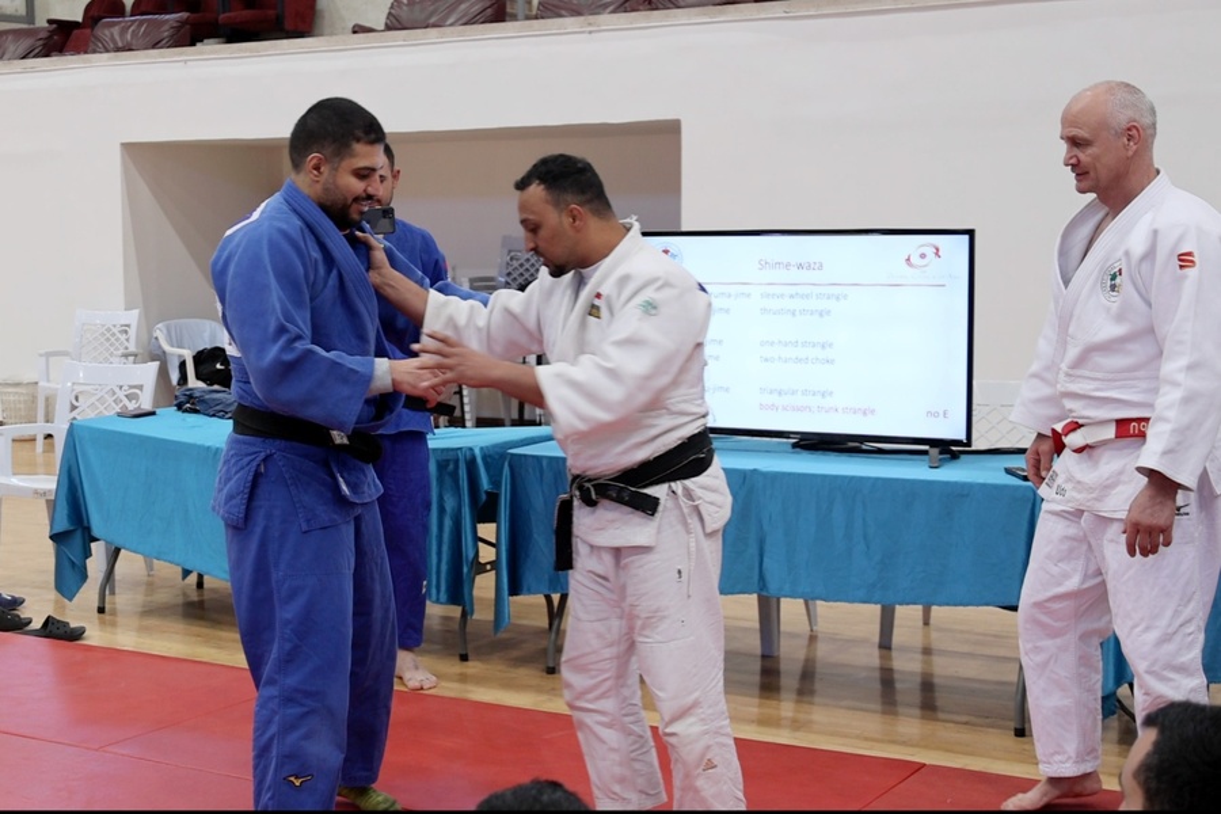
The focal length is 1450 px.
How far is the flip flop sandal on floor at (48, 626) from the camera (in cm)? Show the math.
Opposite edges: (18, 630), (80, 640)
True span ≈ 21.3 cm
Apparent span = √((80 − 18)² + (640 − 630)²) = 63 px
Distance from the camera = focal length × true span ÷ apparent span = 1450 × 21.3 ÷ 63 = 490.2 cm
